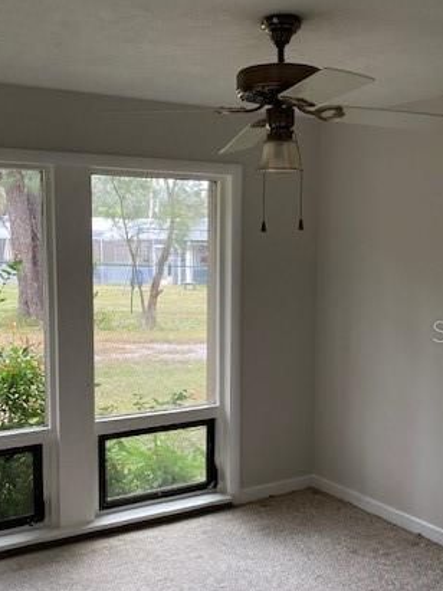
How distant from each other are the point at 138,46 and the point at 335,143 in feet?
6.27

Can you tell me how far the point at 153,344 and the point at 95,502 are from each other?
0.95 metres

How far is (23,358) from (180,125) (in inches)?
60.8

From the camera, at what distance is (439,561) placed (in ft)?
11.7

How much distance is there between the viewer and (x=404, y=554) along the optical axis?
3.64m

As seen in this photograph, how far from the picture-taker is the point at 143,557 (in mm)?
3610

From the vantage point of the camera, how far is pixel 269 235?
4.40 metres

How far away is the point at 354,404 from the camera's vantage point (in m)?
4.37

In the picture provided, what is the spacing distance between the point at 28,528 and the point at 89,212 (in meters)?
1.74

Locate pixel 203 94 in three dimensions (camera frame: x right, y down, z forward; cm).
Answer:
(-9, -103, 372)

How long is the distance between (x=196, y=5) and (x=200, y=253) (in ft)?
6.77

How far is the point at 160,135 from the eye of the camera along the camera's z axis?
156 inches

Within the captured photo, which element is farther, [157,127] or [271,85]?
[157,127]

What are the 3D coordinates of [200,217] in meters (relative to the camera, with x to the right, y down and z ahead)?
(-0.12, -0.46, 4.24)

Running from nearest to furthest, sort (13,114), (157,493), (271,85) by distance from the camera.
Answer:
(271,85), (13,114), (157,493)

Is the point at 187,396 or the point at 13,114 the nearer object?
the point at 13,114

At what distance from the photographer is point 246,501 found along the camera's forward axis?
4.37 m

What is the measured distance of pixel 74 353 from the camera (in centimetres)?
381

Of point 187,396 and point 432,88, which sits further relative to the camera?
point 187,396

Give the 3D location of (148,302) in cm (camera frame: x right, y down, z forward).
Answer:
(-42, 4, 411)

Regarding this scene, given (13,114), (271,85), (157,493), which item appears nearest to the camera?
(271,85)

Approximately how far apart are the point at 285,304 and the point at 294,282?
0.15 metres

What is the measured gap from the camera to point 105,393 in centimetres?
401
